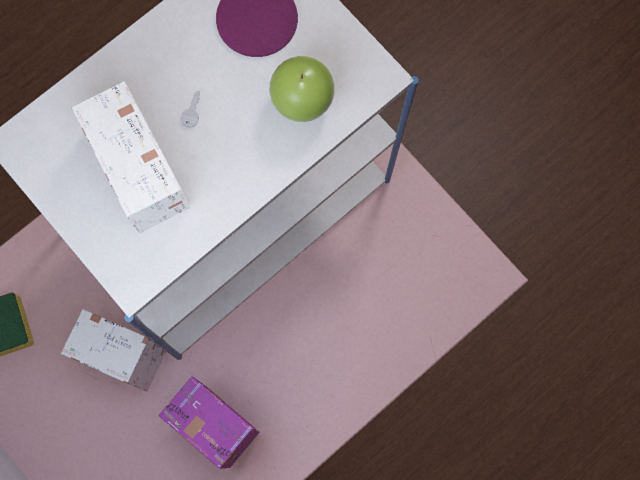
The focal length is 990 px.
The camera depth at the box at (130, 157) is 0.97 m.
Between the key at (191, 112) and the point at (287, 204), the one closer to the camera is the key at (191, 112).
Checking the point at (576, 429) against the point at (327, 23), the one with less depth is the point at (327, 23).
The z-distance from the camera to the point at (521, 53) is 2.41 m.
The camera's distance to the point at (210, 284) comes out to 1.21 m.
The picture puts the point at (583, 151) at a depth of 2.35 m.
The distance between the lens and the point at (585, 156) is 2.35 m.
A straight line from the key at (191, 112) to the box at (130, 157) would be 0.11 m long.
